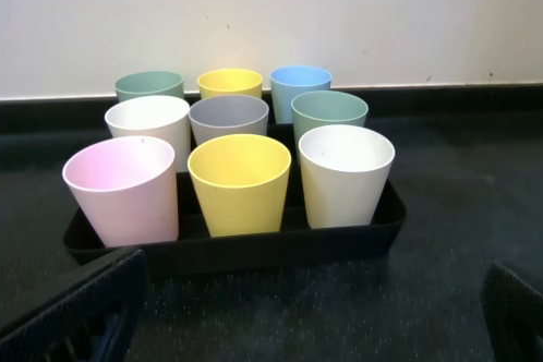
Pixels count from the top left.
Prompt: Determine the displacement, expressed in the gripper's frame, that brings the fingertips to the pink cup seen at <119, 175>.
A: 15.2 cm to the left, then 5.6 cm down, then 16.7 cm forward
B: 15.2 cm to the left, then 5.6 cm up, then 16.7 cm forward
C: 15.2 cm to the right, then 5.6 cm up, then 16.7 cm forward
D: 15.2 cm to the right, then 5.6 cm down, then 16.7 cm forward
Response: A

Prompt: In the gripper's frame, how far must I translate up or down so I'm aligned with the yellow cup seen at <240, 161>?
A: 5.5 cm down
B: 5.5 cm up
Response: A

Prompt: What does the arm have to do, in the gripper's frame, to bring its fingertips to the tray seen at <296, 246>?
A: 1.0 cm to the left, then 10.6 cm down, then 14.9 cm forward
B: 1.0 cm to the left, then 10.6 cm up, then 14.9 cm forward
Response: A

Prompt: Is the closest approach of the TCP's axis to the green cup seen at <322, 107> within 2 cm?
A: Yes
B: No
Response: B

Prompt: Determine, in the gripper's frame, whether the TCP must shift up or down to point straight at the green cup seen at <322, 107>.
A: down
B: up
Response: A

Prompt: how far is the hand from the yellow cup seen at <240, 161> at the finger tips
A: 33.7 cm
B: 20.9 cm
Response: B

